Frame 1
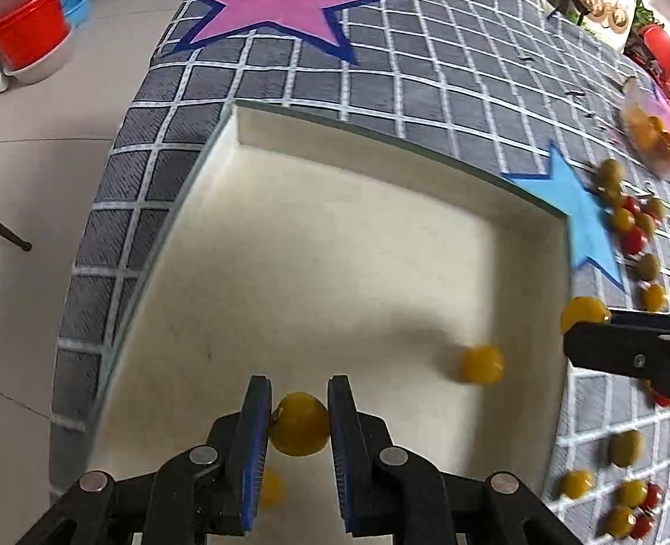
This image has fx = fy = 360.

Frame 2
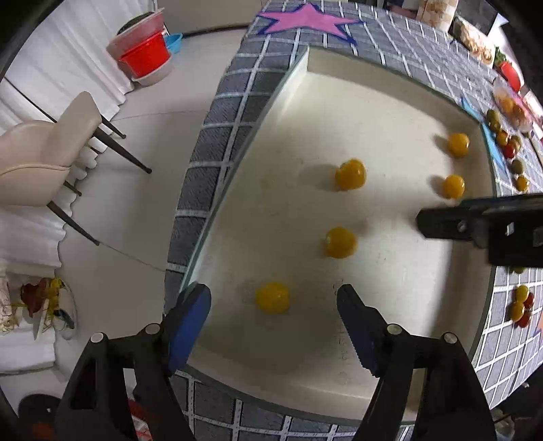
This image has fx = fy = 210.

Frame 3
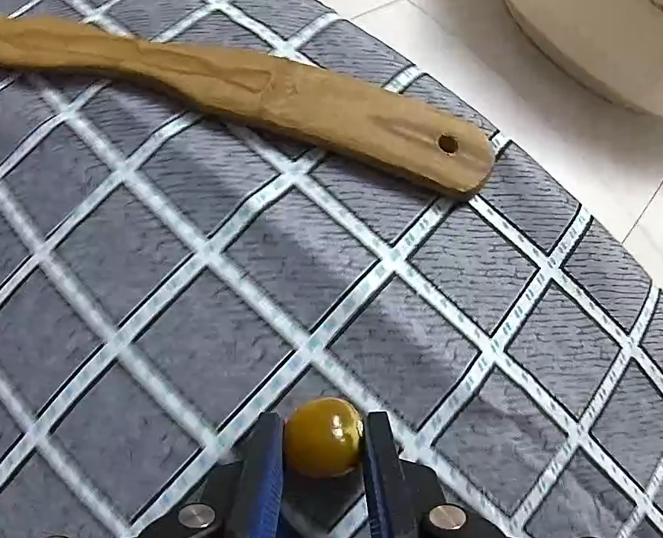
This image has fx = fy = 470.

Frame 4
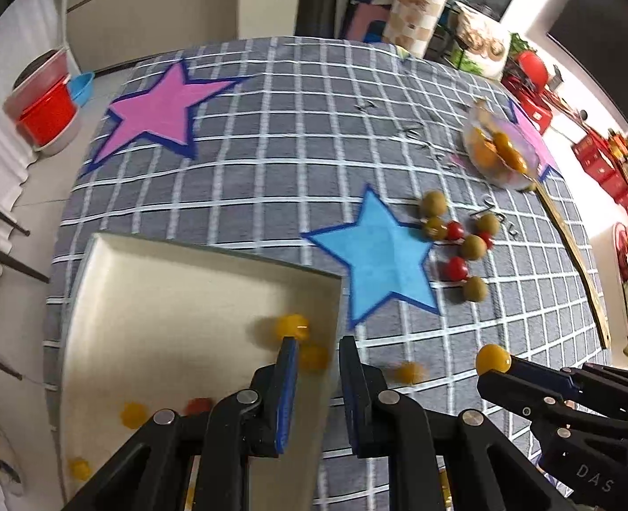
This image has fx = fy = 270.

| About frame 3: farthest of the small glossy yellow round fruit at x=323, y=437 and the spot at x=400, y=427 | the spot at x=400, y=427 |
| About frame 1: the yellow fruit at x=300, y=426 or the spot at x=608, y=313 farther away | the spot at x=608, y=313 |
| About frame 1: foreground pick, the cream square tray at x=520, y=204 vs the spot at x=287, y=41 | the cream square tray at x=520, y=204 |
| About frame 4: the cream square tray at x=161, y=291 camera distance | 7.8 inches |
